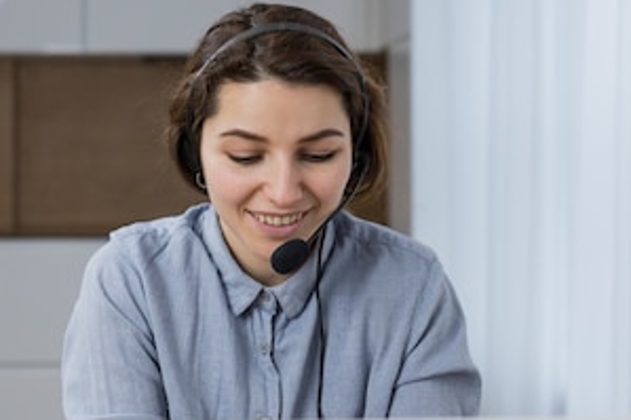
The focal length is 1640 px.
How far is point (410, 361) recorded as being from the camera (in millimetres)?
1877

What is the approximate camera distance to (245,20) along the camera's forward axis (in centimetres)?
189

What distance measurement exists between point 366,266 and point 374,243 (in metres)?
0.04

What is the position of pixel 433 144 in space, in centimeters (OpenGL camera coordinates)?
(32, 18, -445)

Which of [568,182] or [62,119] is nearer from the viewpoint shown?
[568,182]

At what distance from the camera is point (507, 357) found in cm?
375

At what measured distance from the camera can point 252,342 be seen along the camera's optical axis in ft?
6.15

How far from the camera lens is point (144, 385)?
1.79 metres

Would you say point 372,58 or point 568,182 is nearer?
point 568,182

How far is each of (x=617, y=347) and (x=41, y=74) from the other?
3.14 metres

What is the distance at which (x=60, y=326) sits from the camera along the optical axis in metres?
5.14

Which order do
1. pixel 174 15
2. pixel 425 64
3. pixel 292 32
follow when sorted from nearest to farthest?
pixel 292 32, pixel 425 64, pixel 174 15

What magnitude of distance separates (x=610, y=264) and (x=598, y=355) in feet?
0.58

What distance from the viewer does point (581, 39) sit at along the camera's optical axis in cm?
314

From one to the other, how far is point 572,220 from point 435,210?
132 cm

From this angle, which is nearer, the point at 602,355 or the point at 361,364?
the point at 361,364

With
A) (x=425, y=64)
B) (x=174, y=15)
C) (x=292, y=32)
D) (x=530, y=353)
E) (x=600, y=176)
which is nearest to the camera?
(x=292, y=32)

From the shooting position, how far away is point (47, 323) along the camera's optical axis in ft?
16.8

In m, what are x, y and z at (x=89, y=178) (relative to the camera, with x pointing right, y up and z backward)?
(-0.77, 0.11, -5.59)

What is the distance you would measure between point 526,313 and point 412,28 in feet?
3.76

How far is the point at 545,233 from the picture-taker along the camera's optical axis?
3.47 meters

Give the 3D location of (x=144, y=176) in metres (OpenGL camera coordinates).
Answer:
(-0.58, 0.11, -5.59)

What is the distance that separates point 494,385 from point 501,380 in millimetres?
76
